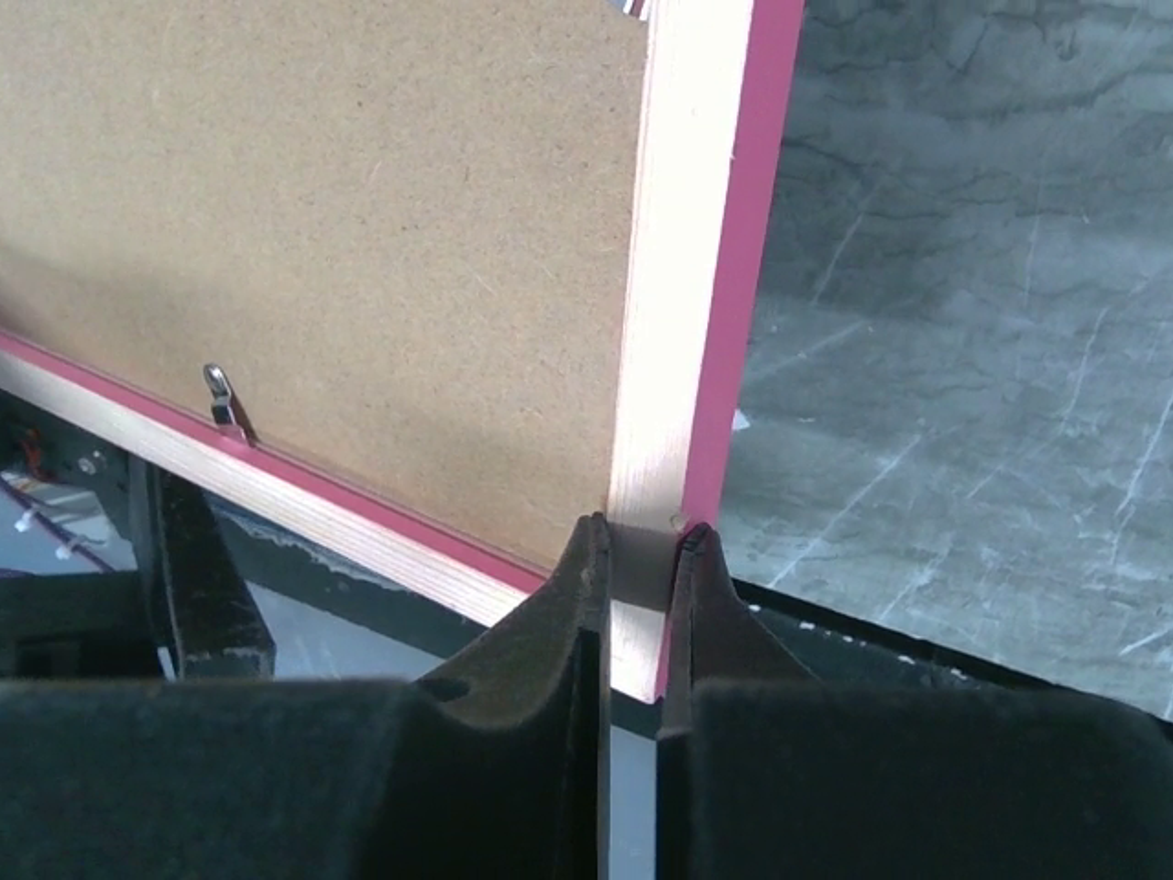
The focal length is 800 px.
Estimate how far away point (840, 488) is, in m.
0.260
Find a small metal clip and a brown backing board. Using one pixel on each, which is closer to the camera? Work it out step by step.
Small metal clip: pixel (231, 420), depth ≈ 20.3 cm
Brown backing board: pixel (295, 191), depth ≈ 16.0 cm
Compare the depths: 16.0 < 20.3
Closer: brown backing board
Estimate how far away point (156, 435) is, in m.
0.212
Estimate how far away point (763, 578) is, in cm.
29.8
